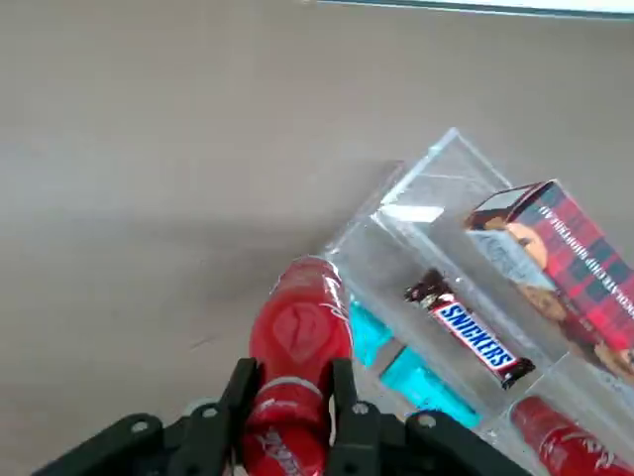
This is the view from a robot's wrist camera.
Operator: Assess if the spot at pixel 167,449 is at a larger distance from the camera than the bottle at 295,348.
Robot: No
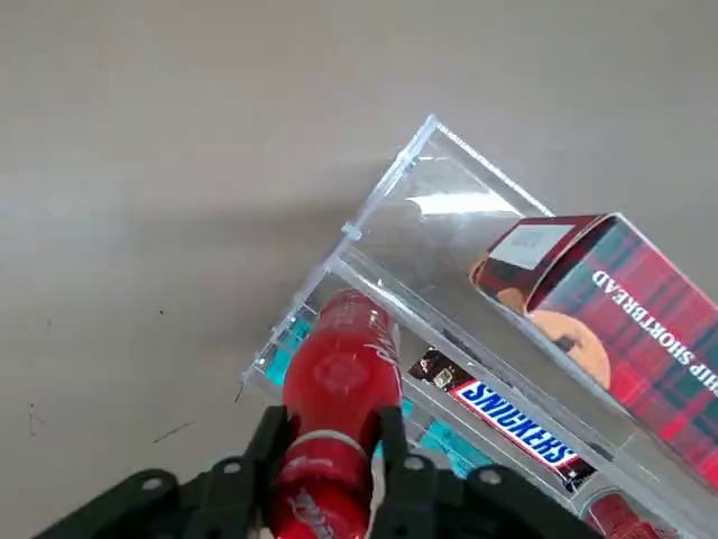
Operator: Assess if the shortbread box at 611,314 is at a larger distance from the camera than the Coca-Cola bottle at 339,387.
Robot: No
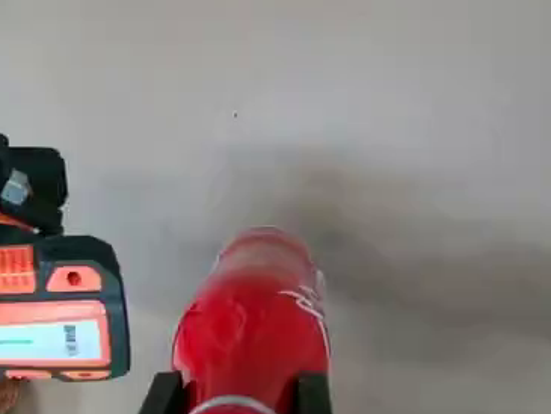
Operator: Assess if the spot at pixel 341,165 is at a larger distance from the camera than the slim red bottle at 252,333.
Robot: Yes
